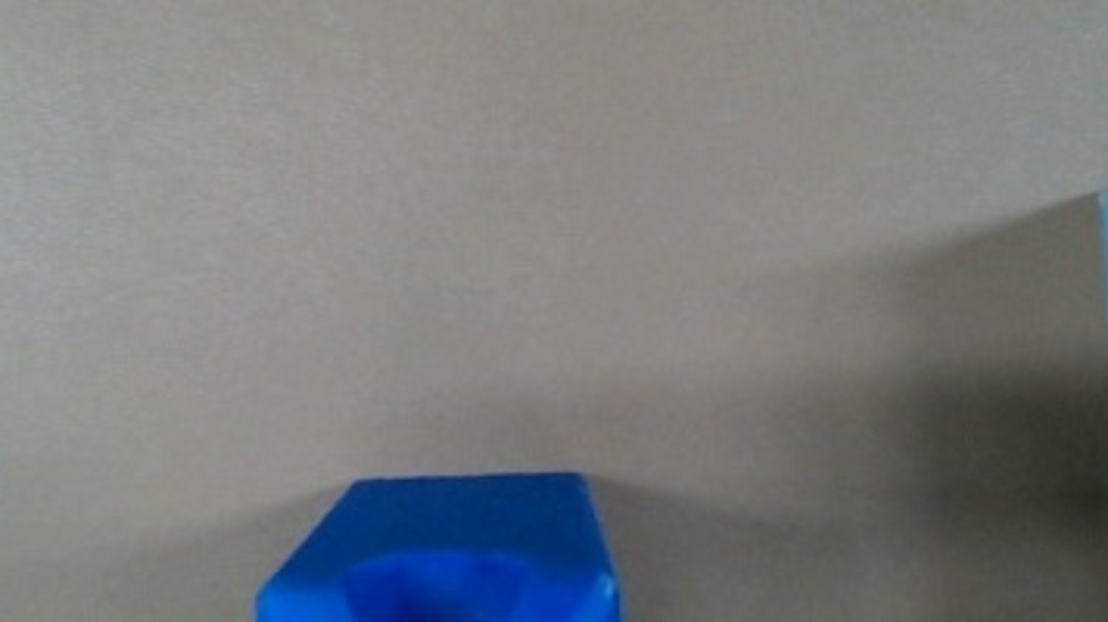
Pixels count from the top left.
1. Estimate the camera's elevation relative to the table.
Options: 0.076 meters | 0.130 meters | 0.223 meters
0.223 meters
